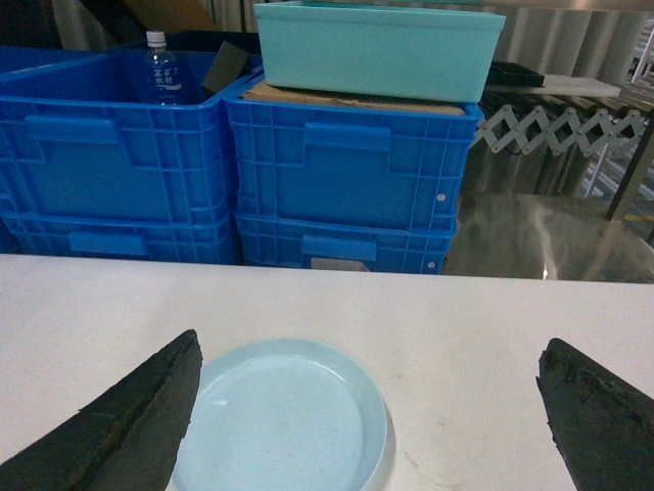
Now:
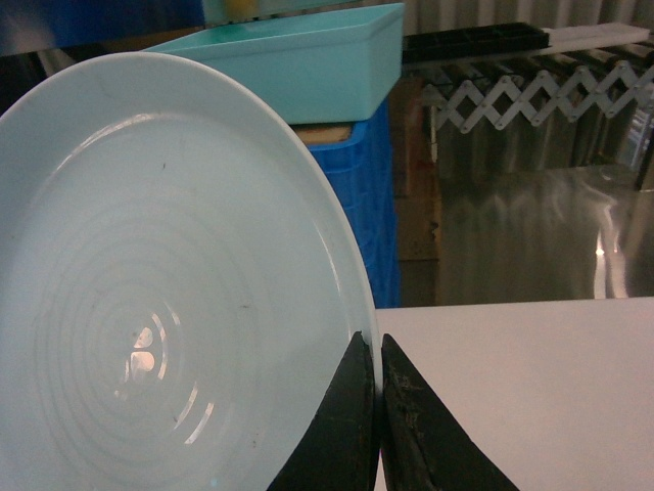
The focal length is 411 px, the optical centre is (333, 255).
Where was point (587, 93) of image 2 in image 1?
[570, 132]
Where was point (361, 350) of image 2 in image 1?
on the gripper
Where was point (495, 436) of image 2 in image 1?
hidden
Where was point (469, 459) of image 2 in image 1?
on the gripper
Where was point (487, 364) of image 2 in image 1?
[567, 324]
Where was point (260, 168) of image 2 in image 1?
out of view
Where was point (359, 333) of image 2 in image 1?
on the gripper
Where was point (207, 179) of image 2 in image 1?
out of view
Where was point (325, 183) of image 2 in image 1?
moved
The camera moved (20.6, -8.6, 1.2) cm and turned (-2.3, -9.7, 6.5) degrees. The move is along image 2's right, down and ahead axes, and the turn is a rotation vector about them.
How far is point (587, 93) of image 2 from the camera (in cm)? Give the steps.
In image 1: (570, 132)
Lens distortion: small
Without the rotation = (570, 132) rotated by (2.3, 9.7, -6.5) degrees = (659, 63)
Parallax in x = 659 - 587 = 72 px
Pixels from centre = 659 - 333 = 326 px
Depth = (focal length · move right - pixels from centre · move ahead) / parallax = (411 · 20.6 - 326 · 1.2) / 72 = (8466.6 - 391.2) / 72 = 8075.4 / 72 = 112.2 cm
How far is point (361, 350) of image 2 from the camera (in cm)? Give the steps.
In image 1: it moves with the camera, so can't triangulate
Estimated depth ≈ 8.8 cm
